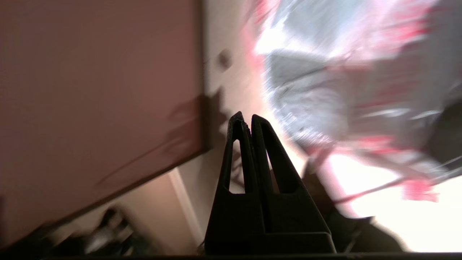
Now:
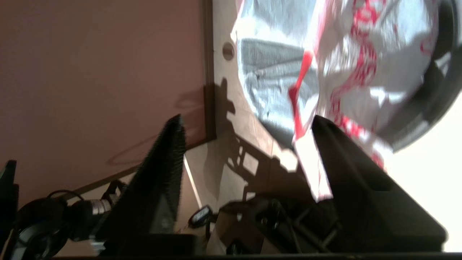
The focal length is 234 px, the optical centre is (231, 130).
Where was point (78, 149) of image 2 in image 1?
[66, 172]
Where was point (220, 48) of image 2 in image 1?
[215, 56]
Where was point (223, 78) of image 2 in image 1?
[220, 88]
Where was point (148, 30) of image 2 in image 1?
[141, 38]
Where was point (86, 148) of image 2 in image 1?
[74, 171]
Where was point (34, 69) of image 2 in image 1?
[13, 85]
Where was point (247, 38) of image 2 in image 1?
[277, 49]
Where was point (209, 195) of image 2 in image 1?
[204, 206]
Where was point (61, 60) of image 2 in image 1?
[45, 74]
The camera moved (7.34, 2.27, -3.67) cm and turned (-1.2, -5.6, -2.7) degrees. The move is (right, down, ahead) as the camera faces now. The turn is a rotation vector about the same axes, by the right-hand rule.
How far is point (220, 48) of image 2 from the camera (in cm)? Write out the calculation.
Match in image 1: (215, 56)
Lens distortion: small
Without the rotation = (215, 56) rotated by (1.2, 5.6, 2.7) degrees = (241, 51)
Disparity in x = 241 - 220 = 21 px
Pixels from centre = 241 - 231 = 10 px
Depth = (focal length * move right - pixels from centre * move ahead) / disparity = (234 * 7.34 - 10 * (-3.67)) / 21 = (1717.56 - (-36.7)) / 21 = 1754.26 / 21 = 83.5 cm
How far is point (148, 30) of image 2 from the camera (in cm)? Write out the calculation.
Match in image 1: (141, 38)
Lens distortion: small
Without the rotation = (141, 38) rotated by (1.2, 5.6, 2.7) degrees = (170, 32)
Disparity in x = 170 - 148 = 22 px
Pixels from centre = 170 - 231 = -61 px
Depth = (focal length * move right - pixels from centre * move ahead) / disparity = (234 * 7.34 - (-61) * (-3.67)) / 22 = (1717.56 - 223.87) / 22 = 1493.69 / 22 = 67.9 cm
